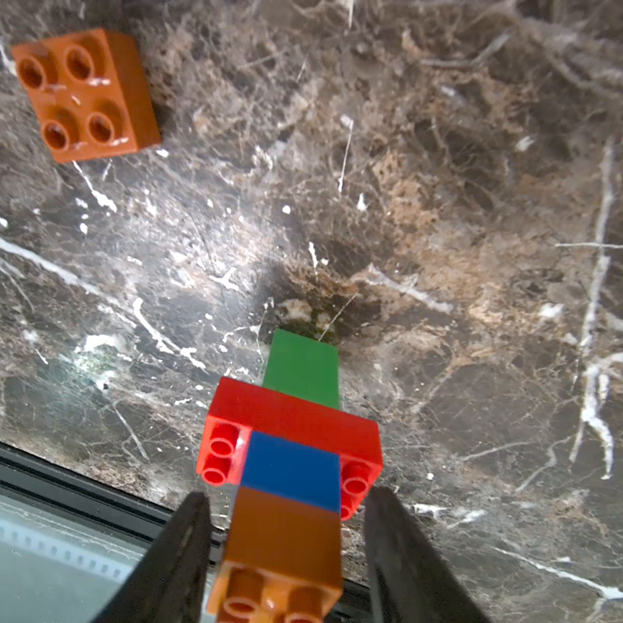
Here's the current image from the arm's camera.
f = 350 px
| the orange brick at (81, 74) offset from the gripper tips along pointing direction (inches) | 2.4 |
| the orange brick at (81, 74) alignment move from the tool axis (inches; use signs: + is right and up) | (-2.6, 4.0) |
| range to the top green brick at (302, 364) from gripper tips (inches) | 2.5 |
